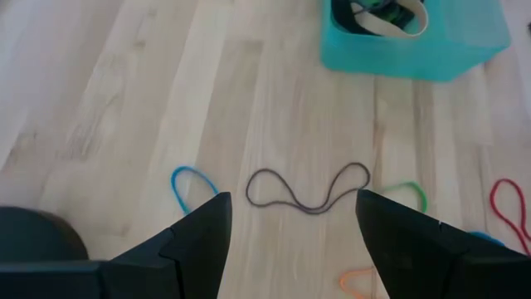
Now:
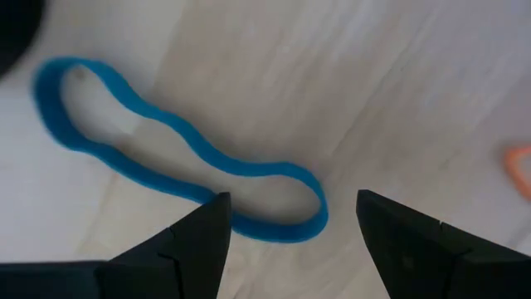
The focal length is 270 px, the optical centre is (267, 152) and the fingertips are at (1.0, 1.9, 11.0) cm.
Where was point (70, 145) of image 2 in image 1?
out of view
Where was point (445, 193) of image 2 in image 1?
out of view
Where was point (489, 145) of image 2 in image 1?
[329, 280]
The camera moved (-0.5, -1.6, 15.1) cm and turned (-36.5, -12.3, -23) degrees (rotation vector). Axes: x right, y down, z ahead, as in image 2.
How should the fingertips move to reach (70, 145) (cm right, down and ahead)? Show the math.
In image 1: out of view, so can't triangulate
Estimated depth ≈ 13.9 cm
Right of the camera ≈ -10.3 cm
Down from the camera ≈ -0.3 cm
From the fingertips = (right, down, depth) - fingertips = (-10.3, -0.3, 13.9) - (1.0, 1.9, 11.0) = (-11.3, -2.2, 2.9) cm
If I closed now, would that point be between the fingertips? no
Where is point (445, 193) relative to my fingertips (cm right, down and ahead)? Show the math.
In image 1: out of view, so can't triangulate
Estimated depth ≈ 12.7 cm
Right of the camera = (x - centre x) · depth / focal length = (445 - 267) · 12.7 / 270 = 8.4 cm
Down from the camera = (y - centre y) · depth / focal length = (193 - 152) · 12.7 / 270 = 1.9 cm
From the fingertips = (right, down, depth) - fingertips = (8.4, 1.9, 12.7) - (1.0, 1.9, 11.0) = (7.4, 0.0, 1.7) cm
If I closed now, would that point be between the fingertips? no
